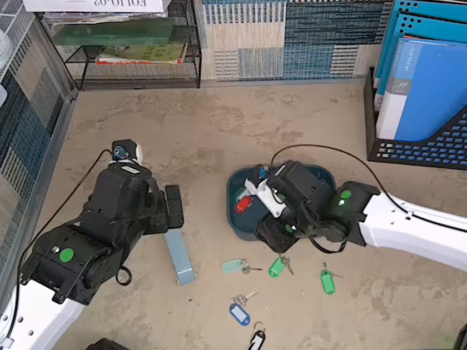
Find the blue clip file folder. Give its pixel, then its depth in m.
(433, 82), 0.891 m
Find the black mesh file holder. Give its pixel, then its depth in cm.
(460, 144), 97.4 cm
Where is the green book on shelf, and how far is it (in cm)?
(149, 30), 102.6 cm
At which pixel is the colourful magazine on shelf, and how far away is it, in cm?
(146, 53), 102.2 cm
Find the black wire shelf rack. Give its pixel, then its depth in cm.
(100, 50), 104.3 cm
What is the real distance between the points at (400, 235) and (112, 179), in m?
0.364
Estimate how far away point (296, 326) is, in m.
0.821
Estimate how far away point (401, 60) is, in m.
0.903
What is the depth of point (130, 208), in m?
0.530
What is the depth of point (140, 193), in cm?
53.2
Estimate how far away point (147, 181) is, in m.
0.537
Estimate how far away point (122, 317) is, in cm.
83.5
